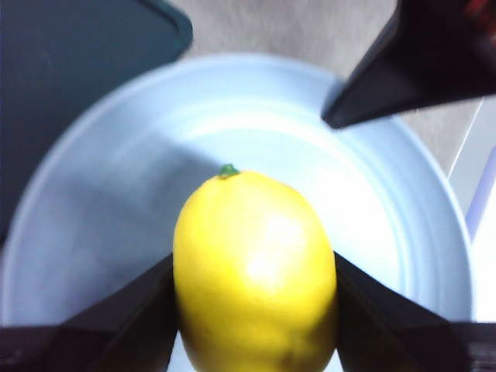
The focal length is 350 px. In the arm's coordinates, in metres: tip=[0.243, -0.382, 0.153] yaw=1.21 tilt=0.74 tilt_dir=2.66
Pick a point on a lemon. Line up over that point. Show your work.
Lemon: at (256, 270)
Going straight down, the gripper lands at: (256, 271)
Gap right in the picture ~ -0.004 m
Gap up in the picture ~ -0.004 m
Picture right, in the arm's axes = (cos(yaw), sin(yaw)) = (cos(1.21), sin(1.21)) = (0.353, 0.936)
Picture up, in the arm's axes = (-sin(yaw), cos(yaw)) = (-0.936, 0.353)
Move = gap right * picture right + gap up * picture up = -0.004 * (0.353, 0.936) + (-0.004) * (-0.936, 0.353) = (0.002, -0.005) m
New position = tip + move = (0.243, -0.382) + (0.002, -0.005) = (0.245, -0.387) m
Length of the move = sqrt(0.002**2 + (-0.005)**2) = 0.005 m
Lined up before the move (within 0.02 m)? 0.005 < 0.02, so yes
